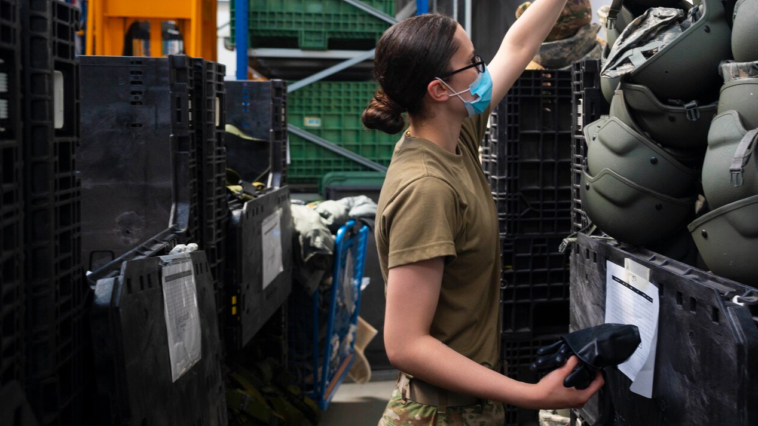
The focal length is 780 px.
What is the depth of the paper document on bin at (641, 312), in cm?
158.3
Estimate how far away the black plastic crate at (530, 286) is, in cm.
266.6
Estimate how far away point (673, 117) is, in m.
1.74
